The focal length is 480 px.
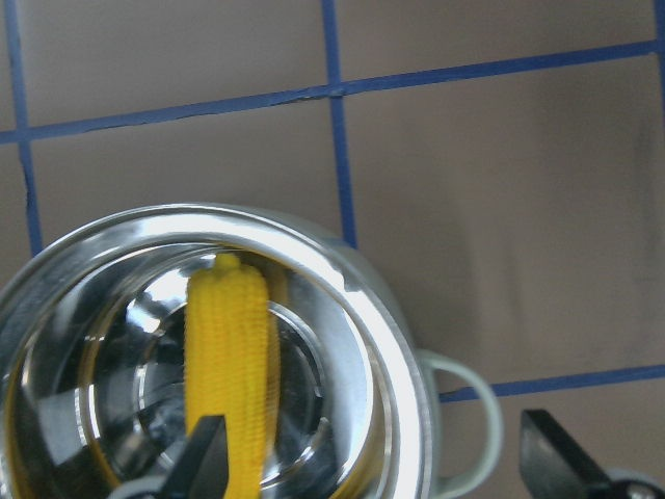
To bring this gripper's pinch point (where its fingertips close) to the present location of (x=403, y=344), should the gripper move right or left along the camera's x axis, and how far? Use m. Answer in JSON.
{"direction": "right", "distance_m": 0.021}

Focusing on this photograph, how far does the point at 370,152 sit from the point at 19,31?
28.6 centimetres

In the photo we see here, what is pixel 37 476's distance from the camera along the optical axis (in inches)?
10.51

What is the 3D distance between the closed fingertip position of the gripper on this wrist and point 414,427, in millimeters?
77

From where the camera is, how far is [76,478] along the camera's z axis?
0.291 metres

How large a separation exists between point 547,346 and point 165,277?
0.276 m

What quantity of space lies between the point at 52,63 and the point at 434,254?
0.326 m

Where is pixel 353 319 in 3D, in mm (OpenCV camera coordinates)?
(10, 33, 233)

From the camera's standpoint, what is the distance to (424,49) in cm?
35.7

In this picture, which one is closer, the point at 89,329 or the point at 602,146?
the point at 89,329

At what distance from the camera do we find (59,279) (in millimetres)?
245

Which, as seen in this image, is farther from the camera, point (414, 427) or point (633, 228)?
point (633, 228)

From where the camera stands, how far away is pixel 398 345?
0.228 metres

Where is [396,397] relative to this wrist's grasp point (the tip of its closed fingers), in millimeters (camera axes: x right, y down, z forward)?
(18, 13, 72)

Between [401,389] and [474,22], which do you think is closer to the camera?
[401,389]

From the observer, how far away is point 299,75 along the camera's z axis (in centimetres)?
36.1

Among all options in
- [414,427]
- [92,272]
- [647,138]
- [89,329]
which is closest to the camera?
[414,427]

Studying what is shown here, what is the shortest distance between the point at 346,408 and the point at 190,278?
0.129 m

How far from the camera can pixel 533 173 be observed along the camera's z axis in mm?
355

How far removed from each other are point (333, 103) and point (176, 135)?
0.398 feet

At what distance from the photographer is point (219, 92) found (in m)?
0.364

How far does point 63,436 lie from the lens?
288 mm

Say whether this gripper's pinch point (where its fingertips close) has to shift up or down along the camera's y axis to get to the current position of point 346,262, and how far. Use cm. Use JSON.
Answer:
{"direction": "up", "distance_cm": 5.2}

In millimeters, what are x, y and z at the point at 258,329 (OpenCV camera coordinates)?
(-45, 46, 288)

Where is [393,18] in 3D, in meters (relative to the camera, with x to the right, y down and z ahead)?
(0.044, -0.173, 0.358)

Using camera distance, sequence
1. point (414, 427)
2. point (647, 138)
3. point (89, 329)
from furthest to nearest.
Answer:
point (647, 138) → point (89, 329) → point (414, 427)

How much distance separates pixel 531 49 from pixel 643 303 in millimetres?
204
